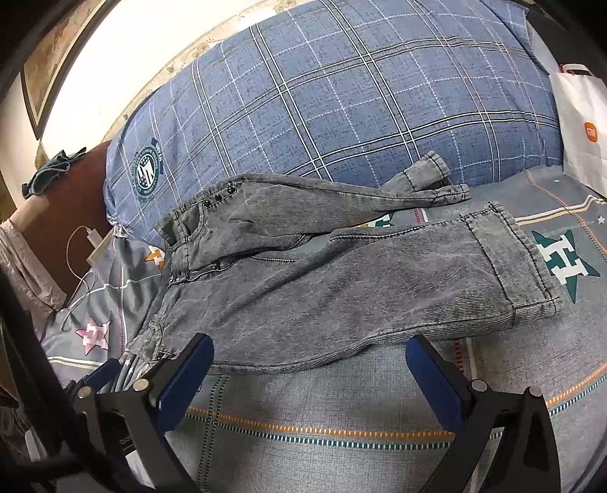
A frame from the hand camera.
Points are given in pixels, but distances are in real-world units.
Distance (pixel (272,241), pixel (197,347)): 27.5 centimetres.
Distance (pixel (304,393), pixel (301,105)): 41.0 centimetres.
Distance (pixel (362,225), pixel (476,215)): 17.0 centimetres.
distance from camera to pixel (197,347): 9.4 centimetres.
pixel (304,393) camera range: 18.3 centimetres.
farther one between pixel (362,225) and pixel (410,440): Pixel (362,225).
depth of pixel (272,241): 35.8 centimetres.
